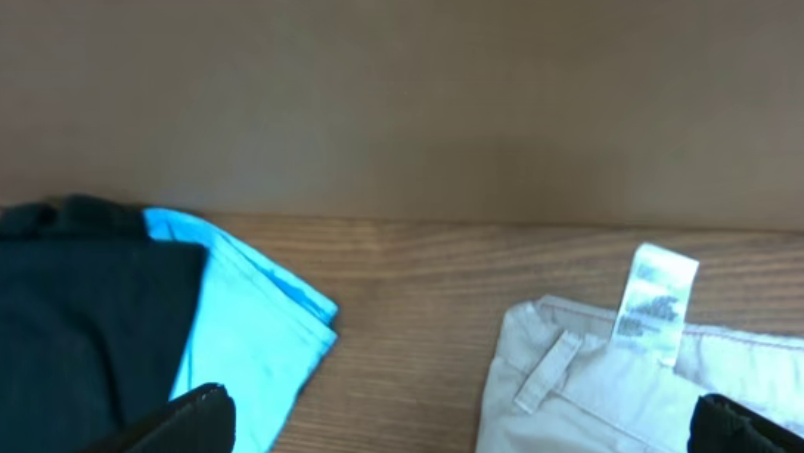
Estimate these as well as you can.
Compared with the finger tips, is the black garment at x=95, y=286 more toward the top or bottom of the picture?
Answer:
top
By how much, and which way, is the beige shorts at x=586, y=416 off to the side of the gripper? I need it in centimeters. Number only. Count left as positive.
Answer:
-6.3
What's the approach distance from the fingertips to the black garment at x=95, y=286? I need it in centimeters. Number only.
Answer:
22.2
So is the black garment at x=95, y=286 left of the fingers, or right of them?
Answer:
left
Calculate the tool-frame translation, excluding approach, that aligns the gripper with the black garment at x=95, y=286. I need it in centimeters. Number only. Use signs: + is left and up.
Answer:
26.7, -10.7
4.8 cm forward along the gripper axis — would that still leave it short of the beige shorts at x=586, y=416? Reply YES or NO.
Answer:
YES
